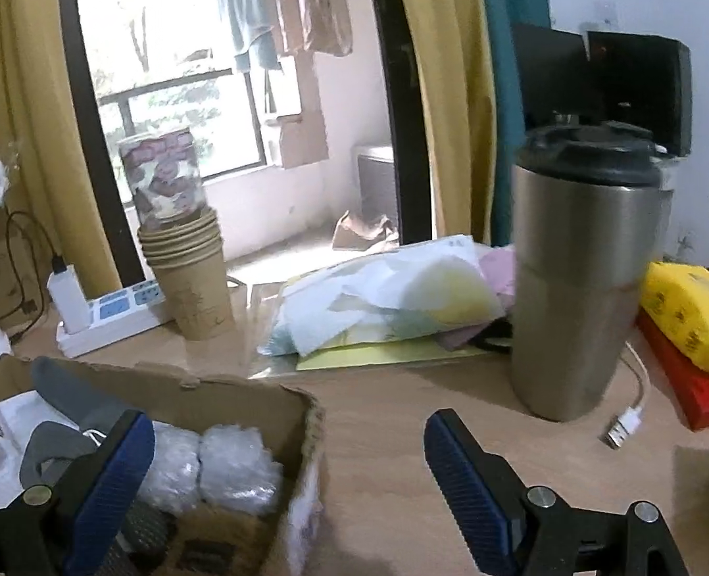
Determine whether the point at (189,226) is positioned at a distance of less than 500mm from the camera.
Yes.
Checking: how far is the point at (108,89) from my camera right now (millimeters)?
The depth is 1636mm.
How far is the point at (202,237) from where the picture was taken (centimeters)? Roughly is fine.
It's 32cm away.
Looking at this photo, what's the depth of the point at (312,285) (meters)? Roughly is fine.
I'd say 0.35m.
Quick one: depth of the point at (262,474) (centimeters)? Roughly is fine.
Roughly 17cm from the viewpoint.
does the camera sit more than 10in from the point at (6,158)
Yes.
